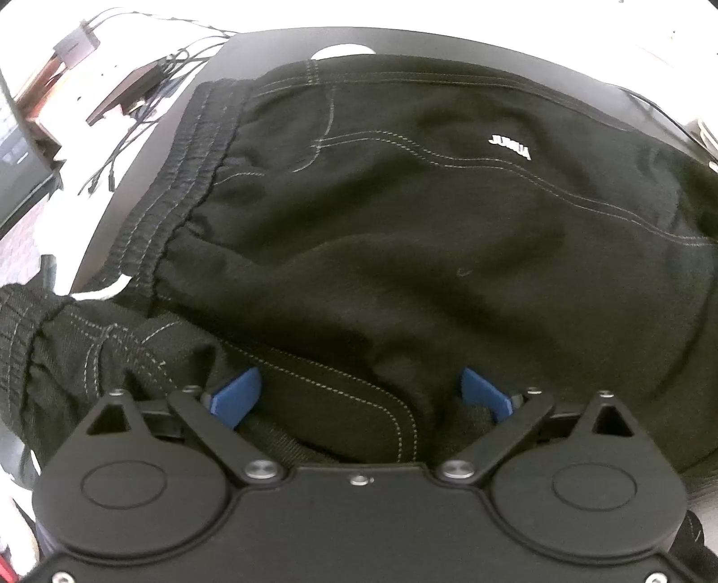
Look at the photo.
* **lens-to-pixel <121, 104> distance:** 11 inches
* **d(pixel <354, 384>, pixel <157, 224>):** 5 inches
* **pixel <431, 46> camera distance:** 10 inches
* **camera depth of pixel <157, 224>:** 6 inches
* **pixel <431, 46> to pixel <359, 144> dist:** 7 inches
* **pixel <354, 384> depth (from camera):** 5 inches
* **est. distance pixel <121, 104> to pixel <148, 202>:** 10 inches
* **sensor-to-pixel <359, 144> distance:** 7 inches
